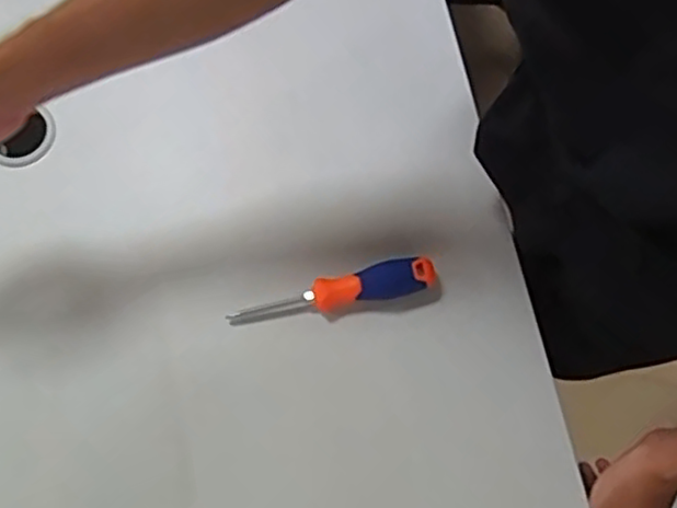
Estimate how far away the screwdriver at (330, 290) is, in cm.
64.9
